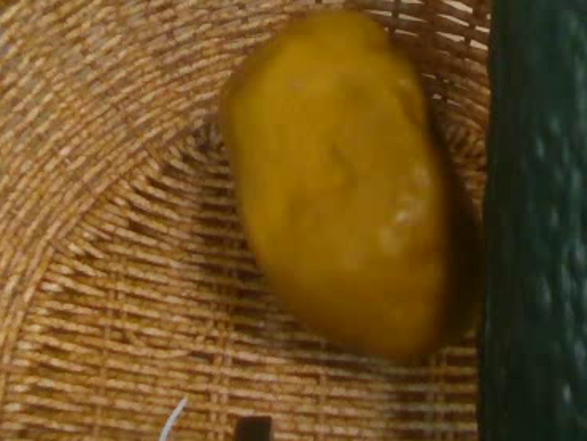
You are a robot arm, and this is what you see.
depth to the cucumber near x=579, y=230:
0.19 m
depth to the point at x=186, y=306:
0.27 m
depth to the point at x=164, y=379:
0.27 m
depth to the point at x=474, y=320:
0.24 m
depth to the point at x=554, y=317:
0.19 m
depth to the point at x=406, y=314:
0.23 m
